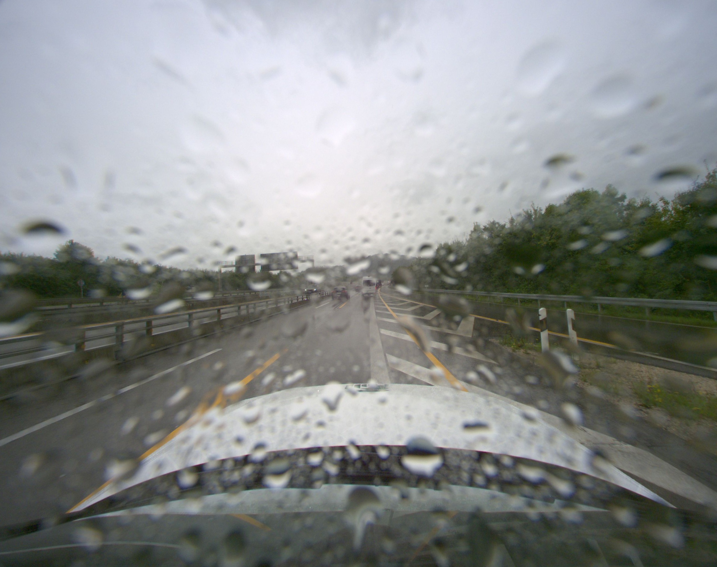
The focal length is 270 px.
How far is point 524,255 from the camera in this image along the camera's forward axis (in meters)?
23.3

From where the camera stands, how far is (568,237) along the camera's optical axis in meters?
18.9

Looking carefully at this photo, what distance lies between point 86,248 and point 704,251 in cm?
6028

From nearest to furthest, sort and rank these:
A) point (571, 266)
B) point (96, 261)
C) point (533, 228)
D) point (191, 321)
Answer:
point (191, 321), point (571, 266), point (533, 228), point (96, 261)

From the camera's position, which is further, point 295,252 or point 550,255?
point 295,252

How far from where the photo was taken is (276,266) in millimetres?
65597

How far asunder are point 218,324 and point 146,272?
50.7 m

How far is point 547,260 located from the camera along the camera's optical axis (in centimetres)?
2207

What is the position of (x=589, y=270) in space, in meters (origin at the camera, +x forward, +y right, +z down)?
(15.55, 13.11, -0.62)

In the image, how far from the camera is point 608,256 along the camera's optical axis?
16.4 m

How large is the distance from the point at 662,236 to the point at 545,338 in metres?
13.4

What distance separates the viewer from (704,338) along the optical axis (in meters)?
9.36

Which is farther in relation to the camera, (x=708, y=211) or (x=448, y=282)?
(x=448, y=282)

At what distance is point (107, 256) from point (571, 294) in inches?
2332

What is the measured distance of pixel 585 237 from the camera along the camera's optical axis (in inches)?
726

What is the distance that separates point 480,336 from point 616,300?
9533 millimetres

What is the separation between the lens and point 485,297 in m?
23.9

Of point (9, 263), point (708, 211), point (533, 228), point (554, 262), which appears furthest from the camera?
point (9, 263)

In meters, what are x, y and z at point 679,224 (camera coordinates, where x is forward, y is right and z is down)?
(13.76, 16.20, -2.89)

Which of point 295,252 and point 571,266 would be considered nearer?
point 571,266

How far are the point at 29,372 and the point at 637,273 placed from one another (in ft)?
72.4

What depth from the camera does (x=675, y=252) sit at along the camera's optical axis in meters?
12.7

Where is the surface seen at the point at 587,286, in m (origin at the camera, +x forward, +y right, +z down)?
(17.13, 14.33, 0.32)
